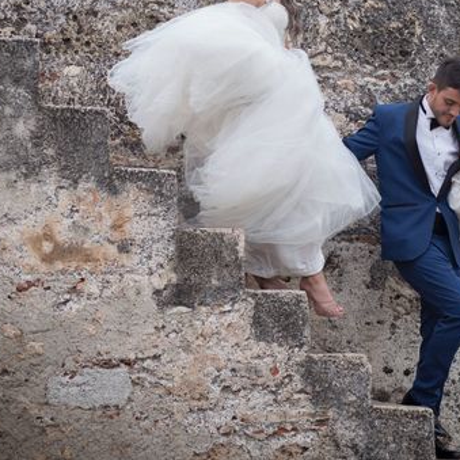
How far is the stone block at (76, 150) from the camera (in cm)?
538.3
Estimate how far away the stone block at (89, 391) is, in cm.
540.2
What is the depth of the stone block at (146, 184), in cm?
546.5
